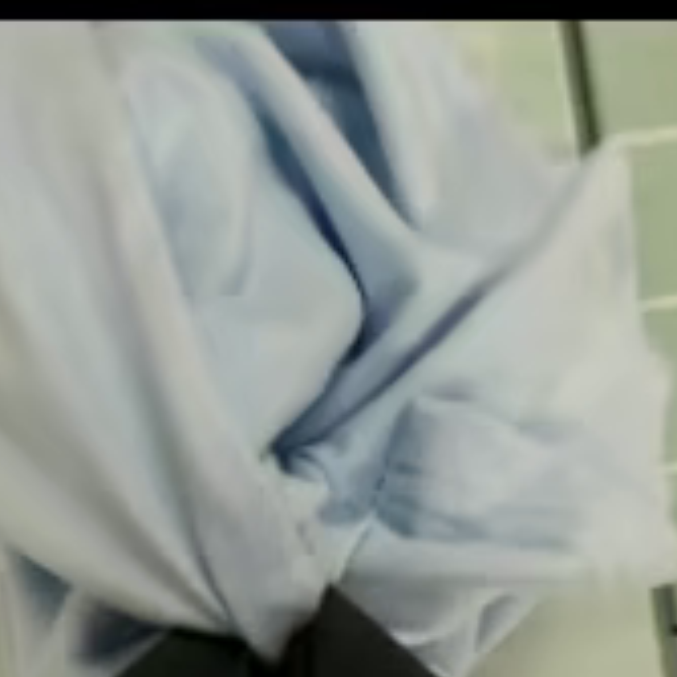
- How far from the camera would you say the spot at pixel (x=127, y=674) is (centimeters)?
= 13.3
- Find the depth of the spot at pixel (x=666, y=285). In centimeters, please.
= 32.6
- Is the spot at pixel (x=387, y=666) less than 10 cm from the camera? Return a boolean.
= false
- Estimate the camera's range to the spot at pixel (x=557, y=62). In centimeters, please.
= 33.7
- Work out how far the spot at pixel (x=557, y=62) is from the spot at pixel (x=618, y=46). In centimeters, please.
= 2.2
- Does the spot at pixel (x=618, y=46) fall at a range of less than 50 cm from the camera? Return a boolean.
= true
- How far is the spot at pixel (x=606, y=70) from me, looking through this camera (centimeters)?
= 33.9
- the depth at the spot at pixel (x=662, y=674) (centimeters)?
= 30.7
